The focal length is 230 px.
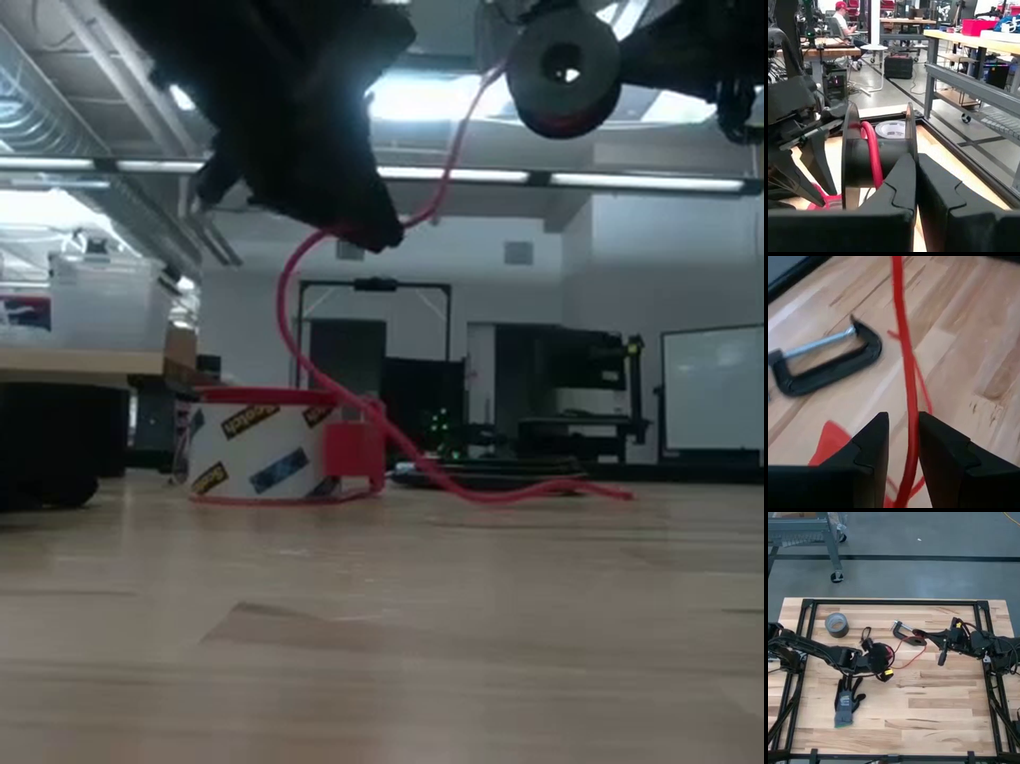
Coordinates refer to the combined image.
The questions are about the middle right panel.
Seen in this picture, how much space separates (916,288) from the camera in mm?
404

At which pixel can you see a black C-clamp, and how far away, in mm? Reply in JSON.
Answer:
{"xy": [822, 361], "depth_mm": 313}

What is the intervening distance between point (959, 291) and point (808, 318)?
25.8 centimetres

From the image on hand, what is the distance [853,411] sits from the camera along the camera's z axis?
271 mm

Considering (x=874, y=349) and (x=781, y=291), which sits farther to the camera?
(x=781, y=291)

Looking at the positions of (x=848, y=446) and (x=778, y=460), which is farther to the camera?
(x=778, y=460)

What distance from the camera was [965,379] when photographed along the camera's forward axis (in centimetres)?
29.6

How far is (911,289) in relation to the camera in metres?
0.40

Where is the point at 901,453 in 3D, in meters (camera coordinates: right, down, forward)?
(0.007, 0.077, 0.244)

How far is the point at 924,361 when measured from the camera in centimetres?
31.3

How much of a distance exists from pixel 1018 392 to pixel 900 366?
0.15 m

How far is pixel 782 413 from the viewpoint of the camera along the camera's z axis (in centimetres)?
27.0

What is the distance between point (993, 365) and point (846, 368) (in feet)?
0.64

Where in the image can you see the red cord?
(904, 340)

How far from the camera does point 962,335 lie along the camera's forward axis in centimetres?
33.9

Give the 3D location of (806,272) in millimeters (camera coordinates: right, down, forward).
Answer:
(-172, -215, 431)

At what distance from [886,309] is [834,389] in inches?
6.60

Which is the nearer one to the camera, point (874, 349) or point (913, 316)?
point (874, 349)

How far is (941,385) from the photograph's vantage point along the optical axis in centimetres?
29.1
